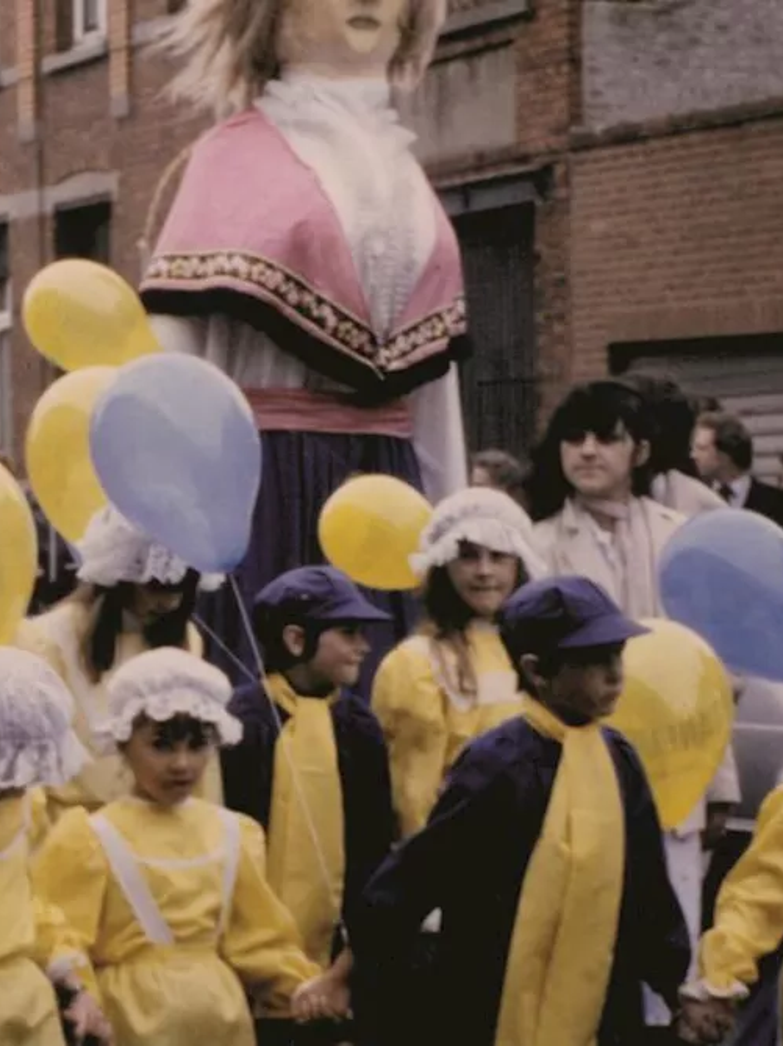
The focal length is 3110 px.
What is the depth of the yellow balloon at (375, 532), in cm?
719.5
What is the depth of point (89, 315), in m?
7.891
